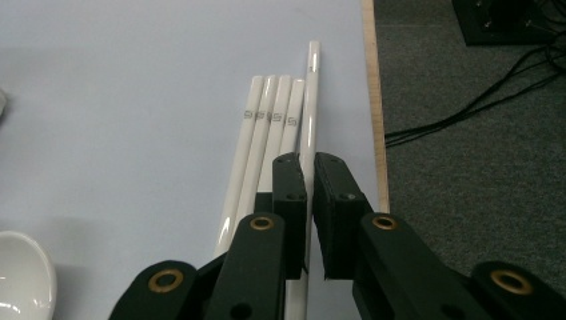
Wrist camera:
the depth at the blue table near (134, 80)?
0.192 m
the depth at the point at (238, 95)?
0.176 m
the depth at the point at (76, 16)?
0.240 m
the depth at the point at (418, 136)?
0.949 m
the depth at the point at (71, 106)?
0.186 m
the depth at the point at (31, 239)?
0.114 m
